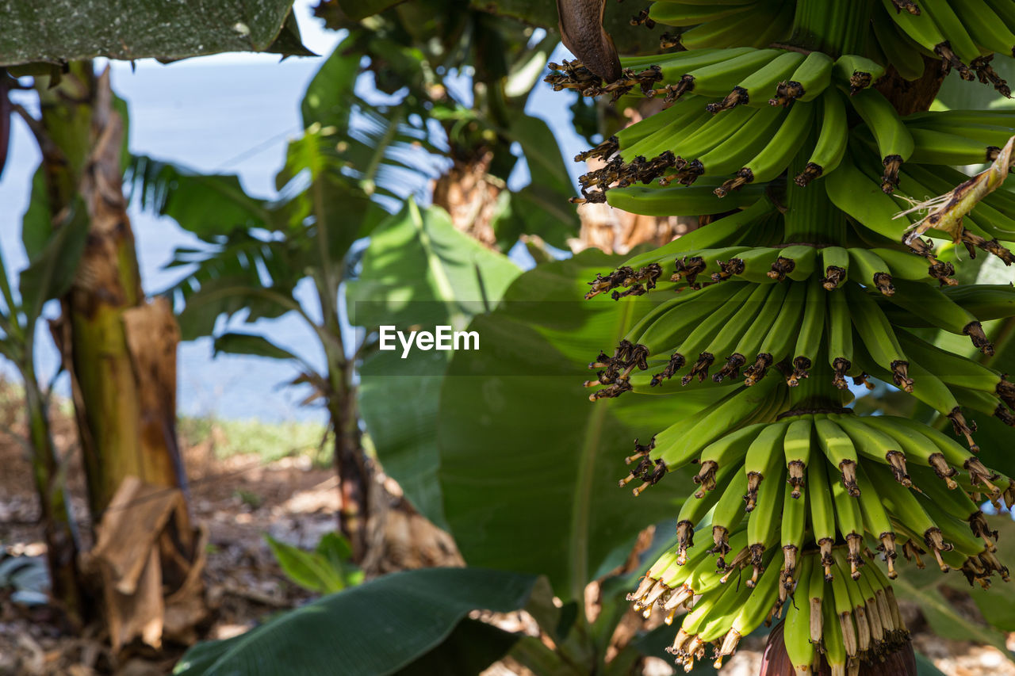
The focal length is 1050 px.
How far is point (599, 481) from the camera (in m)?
1.711
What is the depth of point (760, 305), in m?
0.886
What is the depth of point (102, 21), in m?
0.959
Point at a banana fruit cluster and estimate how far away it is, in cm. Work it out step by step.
Location: (810, 525)
Edge pixels: (630, 595), (1014, 485)
Apparent size = √((1014 - 630)² + (595 - 485)²) = 399 px
True size ≈ 31.7 cm
Depth = focal length · true size / apparent size = 1050 · 31.7 / 399 = 83.4 cm
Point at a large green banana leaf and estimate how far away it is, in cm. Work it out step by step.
Location: (377, 629)
Edge pixels: (173, 672), (526, 602)
Apparent size = √((526 - 173)² + (672 - 602)²) = 360 px
True size ≈ 56.6 cm
Depth = focal length · true size / apparent size = 1050 · 56.6 / 360 = 165.1 cm
